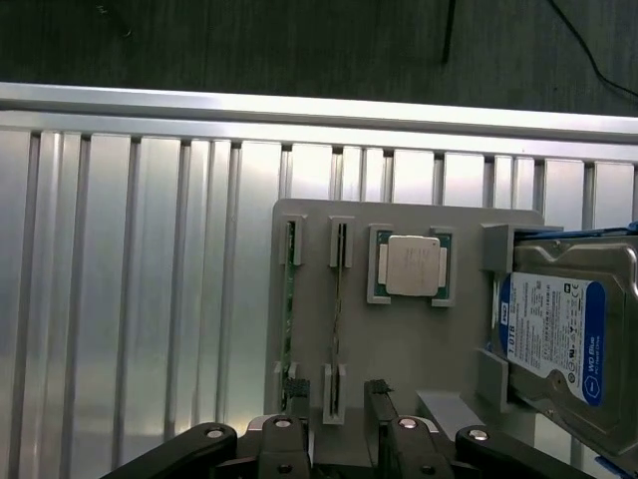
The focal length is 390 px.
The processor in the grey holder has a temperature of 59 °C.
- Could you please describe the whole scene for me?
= A grey fixture holding several computer parts rests on a ribbed, silvery metal surface, with black gripper fingers reaching in from the bottom edge. A dark floor with a cable on it is visible beyond the metal surface.
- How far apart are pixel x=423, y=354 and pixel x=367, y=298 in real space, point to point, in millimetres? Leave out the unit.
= 62
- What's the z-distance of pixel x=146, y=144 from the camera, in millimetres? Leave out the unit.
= 303
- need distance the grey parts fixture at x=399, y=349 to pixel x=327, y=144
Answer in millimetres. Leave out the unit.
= 167
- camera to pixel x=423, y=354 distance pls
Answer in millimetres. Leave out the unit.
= 296
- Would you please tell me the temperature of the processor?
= 59 °C
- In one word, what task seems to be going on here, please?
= Assembly
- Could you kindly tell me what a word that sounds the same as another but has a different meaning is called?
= It is called a homophone.
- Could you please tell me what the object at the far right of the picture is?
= It is a hard disk drive.
